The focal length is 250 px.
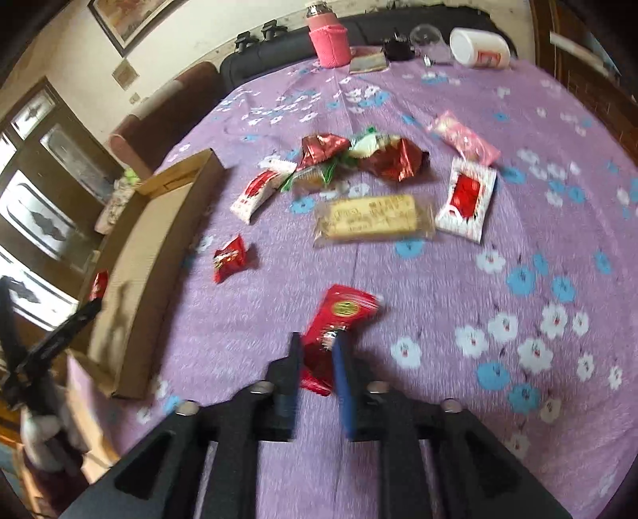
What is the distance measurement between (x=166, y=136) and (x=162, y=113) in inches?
6.12

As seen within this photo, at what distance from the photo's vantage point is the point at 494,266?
5.09 inches

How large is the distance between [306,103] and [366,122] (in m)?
0.146

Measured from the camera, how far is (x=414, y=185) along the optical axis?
181 mm

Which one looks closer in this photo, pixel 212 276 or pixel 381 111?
pixel 212 276

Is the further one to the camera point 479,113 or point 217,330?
point 479,113

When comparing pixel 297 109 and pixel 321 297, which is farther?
pixel 297 109

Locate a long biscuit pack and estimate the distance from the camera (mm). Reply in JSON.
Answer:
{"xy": [374, 218], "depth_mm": 167}

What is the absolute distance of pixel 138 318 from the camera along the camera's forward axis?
0.551 ft

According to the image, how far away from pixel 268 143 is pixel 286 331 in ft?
0.817

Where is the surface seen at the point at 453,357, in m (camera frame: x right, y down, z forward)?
(0.077, 0.046, 0.117)

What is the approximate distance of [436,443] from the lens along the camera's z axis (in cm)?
5.5

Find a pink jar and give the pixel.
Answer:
(328, 40)

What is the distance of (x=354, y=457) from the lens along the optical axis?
107 mm

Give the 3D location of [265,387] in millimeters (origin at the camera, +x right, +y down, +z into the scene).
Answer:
(-17, 38, 75)

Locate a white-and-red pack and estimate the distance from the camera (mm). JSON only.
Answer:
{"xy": [464, 203], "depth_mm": 145}

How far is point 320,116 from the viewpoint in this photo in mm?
279

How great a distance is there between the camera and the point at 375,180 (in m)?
0.197

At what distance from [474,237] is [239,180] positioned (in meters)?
0.251

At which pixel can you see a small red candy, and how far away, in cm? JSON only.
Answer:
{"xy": [229, 258], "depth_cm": 18.8}

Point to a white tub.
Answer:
(479,48)

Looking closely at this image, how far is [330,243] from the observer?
181 mm
